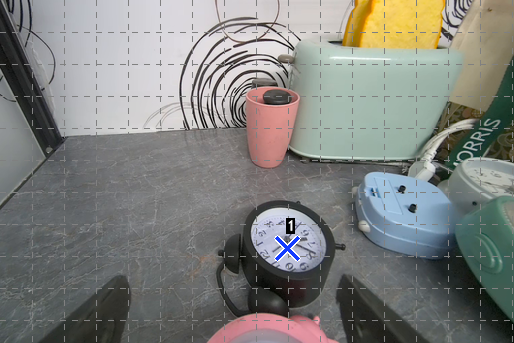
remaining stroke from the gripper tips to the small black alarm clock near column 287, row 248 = 9 centimetres
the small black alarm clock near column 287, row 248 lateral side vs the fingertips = right
